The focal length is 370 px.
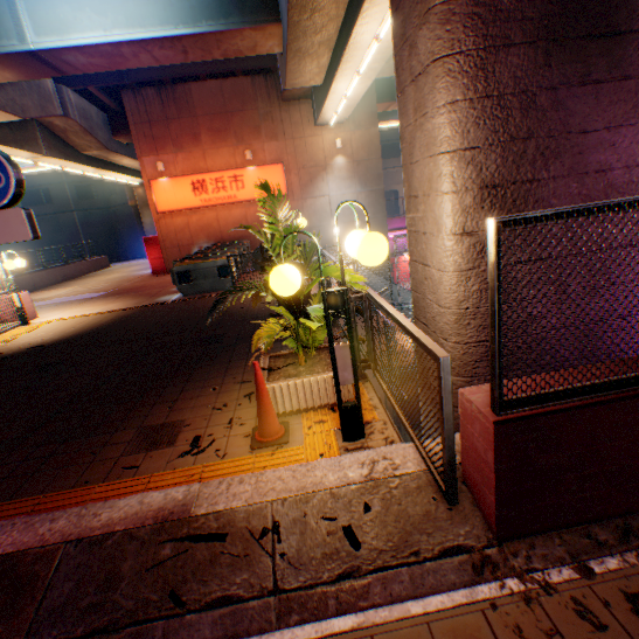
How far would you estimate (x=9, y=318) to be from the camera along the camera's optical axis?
12405mm

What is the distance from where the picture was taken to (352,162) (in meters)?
19.6

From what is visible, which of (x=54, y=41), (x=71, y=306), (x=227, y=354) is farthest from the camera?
(x=71, y=306)

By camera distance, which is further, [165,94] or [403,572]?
[165,94]

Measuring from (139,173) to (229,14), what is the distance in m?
20.9

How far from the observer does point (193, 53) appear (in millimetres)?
12196

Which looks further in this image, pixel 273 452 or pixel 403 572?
pixel 273 452

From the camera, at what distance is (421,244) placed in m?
4.43

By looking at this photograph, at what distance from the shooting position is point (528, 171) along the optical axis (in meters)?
3.57

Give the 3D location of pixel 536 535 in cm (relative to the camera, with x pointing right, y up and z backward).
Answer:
(153, -152, -263)

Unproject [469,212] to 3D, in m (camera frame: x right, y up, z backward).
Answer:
(1.48, 1.07, -3.65)

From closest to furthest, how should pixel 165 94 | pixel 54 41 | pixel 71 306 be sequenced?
1. pixel 54 41
2. pixel 71 306
3. pixel 165 94

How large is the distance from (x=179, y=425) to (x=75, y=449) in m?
1.16

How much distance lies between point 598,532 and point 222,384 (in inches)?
176

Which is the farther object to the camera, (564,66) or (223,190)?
(223,190)

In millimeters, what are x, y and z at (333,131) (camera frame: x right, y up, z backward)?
(738, 9692, -19081)

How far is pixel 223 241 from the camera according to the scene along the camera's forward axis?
789 inches

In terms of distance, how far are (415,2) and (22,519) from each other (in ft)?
19.3

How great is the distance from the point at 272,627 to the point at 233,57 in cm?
1553

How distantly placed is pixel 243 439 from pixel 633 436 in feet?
11.1

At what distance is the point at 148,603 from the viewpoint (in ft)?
8.36

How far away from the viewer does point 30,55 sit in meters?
11.0

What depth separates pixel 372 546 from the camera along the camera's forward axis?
105 inches
